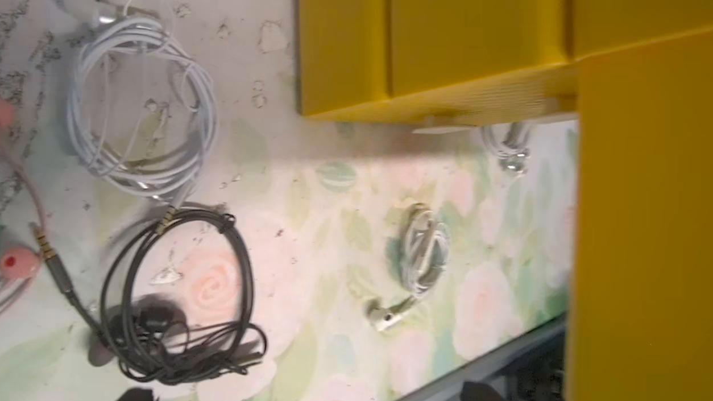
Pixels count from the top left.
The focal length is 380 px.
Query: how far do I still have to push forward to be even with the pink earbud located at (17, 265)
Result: Around 5.6 centimetres to go.
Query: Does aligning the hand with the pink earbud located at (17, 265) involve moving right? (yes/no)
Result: no
